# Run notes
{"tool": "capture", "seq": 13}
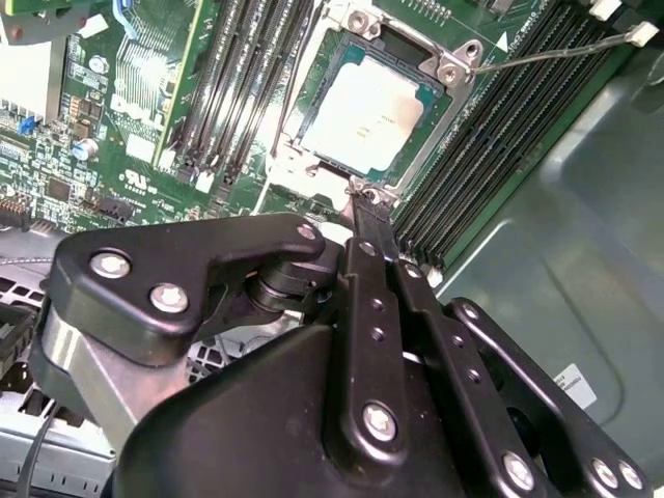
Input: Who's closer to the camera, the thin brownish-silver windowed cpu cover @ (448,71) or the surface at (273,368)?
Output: the surface at (273,368)
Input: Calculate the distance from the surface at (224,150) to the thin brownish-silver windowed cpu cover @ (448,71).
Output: about 11.2 centimetres
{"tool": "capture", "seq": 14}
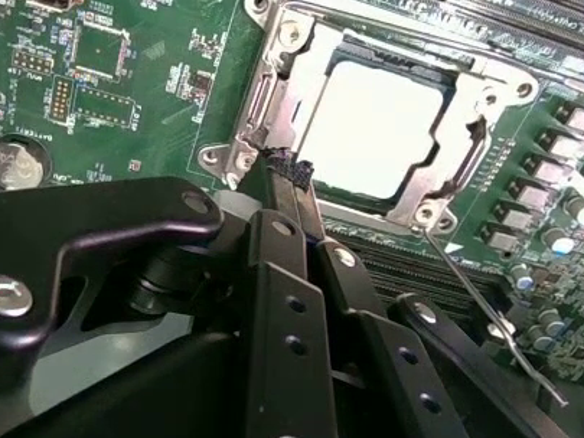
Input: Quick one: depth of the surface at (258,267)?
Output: about 10.0 centimetres
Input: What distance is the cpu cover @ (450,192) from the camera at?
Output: about 21.3 centimetres
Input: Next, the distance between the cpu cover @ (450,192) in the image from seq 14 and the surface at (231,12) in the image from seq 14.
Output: about 10.0 centimetres
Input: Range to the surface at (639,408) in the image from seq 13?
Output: about 12.3 centimetres
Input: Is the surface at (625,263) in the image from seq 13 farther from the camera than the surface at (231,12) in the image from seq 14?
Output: no
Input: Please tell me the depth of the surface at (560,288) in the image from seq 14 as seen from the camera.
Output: about 25.1 centimetres
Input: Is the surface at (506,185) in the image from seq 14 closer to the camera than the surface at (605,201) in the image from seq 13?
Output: no
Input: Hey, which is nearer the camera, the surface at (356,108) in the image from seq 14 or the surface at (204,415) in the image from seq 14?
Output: the surface at (204,415) in the image from seq 14
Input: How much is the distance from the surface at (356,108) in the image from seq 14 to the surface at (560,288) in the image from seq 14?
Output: about 12.7 centimetres
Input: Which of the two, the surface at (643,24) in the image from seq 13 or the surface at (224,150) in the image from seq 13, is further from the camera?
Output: the surface at (224,150) in the image from seq 13
